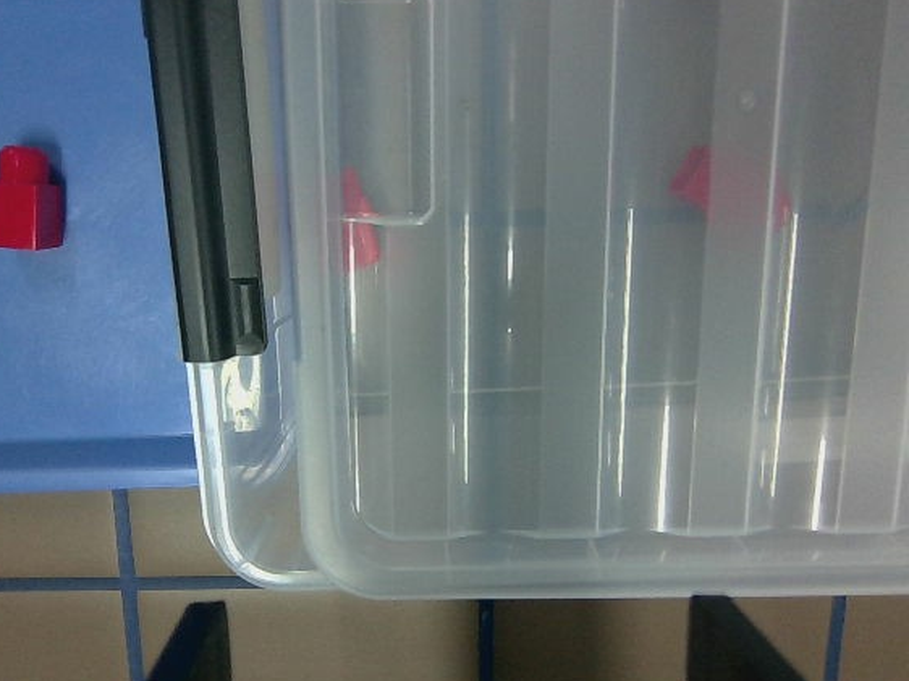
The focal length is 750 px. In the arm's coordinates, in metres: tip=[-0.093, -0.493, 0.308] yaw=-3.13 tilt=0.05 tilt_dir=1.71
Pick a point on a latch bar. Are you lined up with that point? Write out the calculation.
Latch bar: pixel (206, 164)
Spot straight below the gripper: (416, 357)
Gap right in the image ≈ -0.080 m
Gap up in the image ≈ 0.105 m
Image right, in the arm's axes = (cos(yaw), sin(yaw)) = (cos(-3.13), sin(-3.13)) = (-1.000, -0.012)
Image up, in the arm's axes = (-sin(yaw), cos(yaw)) = (0.012, -1.000)
Move = gap right * image right + gap up * image up = -0.080 * (-1.000, -0.012) + 0.105 * (0.012, -1.000) = (0.081, -0.104) m
Target = tip + move = (-0.093, -0.493) + (0.081, -0.104) = (-0.012, -0.597) m
Length of the move = sqrt(0.081^2 + (-0.104)^2) = 0.132 m
Lined up (within 0.02 m)? 0.132 >= 0.02, so no
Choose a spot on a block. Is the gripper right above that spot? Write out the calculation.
Block: pixel (23, 204)
Spot straight below the gripper: (416, 357)
Gap right in the image ≈ -0.218 m
Gap up in the image ≈ 0.097 m
Image right, in the arm's axes = (cos(yaw), sin(yaw)) = (cos(-3.13), sin(-3.13)) = (-1.000, -0.012)
Image up, in the arm's axes = (-sin(yaw), cos(yaw)) = (0.012, -1.000)
Move = gap right * image right + gap up * image up = -0.218 * (-1.000, -0.012) + 0.097 * (0.012, -1.000) = (0.219, -0.094) m
Target = tip + move = (-0.093, -0.493) + (0.219, -0.094) = (0.126, -0.587) m
Length of the move = sqrt(0.219^2 + (-0.094)^2) = 0.238 m
Lined up (within 0.02 m)? 0.238 >= 0.02, so no
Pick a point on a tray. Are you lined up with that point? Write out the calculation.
Tray: pixel (20, 406)
Spot straight below the gripper: (416, 357)
Gap right in the image ≈ -0.248 m
Gap up in the image ≈ -0.027 m
Image right, in the arm's axes = (cos(yaw), sin(yaw)) = (cos(-3.13), sin(-3.13)) = (-1.000, -0.012)
Image up, in the arm's axes = (-sin(yaw), cos(yaw)) = (0.012, -1.000)
Move = gap right * image right + gap up * image up = -0.248 * (-1.000, -0.012) + (-0.027) * (0.012, -1.000) = (0.248, 0.030) m
Target = tip + move = (-0.093, -0.493) + (0.248, 0.030) = (0.155, -0.463) m
Length of the move = sqrt(0.248^2 + 0.030^2) = 0.250 m
Lined up (within 0.02 m)? 0.250 >= 0.02, so no
